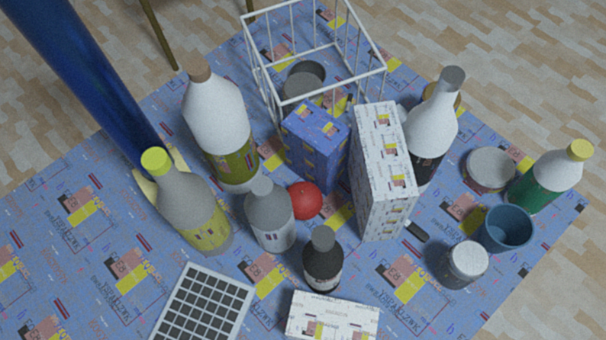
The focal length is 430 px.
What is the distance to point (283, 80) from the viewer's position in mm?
916

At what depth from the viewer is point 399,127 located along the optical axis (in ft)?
2.05

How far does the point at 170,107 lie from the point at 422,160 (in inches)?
20.87

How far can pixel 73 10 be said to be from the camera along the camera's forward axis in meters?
0.42

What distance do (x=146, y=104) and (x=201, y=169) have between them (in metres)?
0.20

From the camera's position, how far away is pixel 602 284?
1393 mm

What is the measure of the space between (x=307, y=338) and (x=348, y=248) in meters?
0.19

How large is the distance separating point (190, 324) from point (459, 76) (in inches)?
21.47

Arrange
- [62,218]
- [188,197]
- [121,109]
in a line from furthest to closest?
[62,218] → [188,197] → [121,109]

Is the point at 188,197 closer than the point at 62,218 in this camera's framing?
Yes

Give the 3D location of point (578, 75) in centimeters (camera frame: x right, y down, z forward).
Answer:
(112.5, -38.4, 175.9)

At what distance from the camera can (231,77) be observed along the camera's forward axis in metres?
0.93

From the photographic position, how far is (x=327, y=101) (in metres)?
0.89

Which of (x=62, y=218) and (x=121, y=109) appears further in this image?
(x=62, y=218)

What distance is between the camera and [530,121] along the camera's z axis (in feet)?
5.49

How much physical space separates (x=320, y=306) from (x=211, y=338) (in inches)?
7.42

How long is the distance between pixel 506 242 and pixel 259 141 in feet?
1.59

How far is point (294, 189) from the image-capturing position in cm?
73.6

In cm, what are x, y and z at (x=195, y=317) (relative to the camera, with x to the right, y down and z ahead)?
(-17.5, 24.0, 69.2)

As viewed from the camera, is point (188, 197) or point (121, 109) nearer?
point (121, 109)

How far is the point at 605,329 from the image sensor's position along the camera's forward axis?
4.375ft

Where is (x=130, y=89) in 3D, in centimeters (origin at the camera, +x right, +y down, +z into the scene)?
(-73.1, -34.0, 182.1)

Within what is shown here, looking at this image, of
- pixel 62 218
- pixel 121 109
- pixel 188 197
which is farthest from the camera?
pixel 62 218
